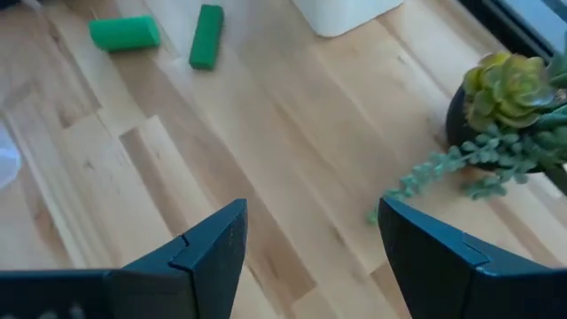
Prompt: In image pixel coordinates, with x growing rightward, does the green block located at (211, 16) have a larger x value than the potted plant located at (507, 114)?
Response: no

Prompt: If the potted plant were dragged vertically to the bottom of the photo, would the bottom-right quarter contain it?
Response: yes

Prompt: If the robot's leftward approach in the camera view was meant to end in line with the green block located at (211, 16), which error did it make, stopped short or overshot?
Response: stopped short

